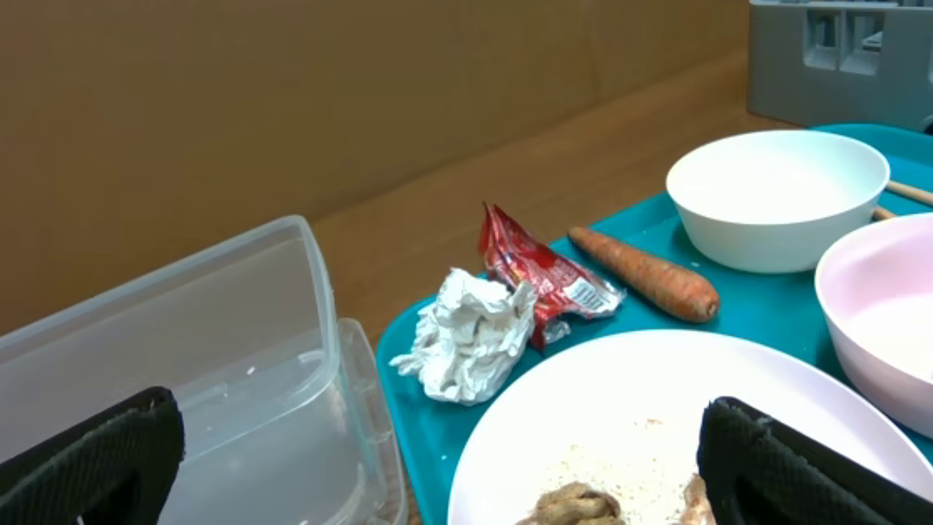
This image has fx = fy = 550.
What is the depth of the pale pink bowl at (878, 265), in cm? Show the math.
True span: about 9.7 cm
Edge pixels: (871, 227), (914, 428)
Span in pixels = sqrt((914 - 871)^2 + (428 - 227)^2) = 206 px
Depth = focal length * true span / span in pixels = 550 * 9.7 / 206 = 25.9 cm
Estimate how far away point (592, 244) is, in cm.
37.9
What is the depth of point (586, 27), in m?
0.612
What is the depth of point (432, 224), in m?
0.525
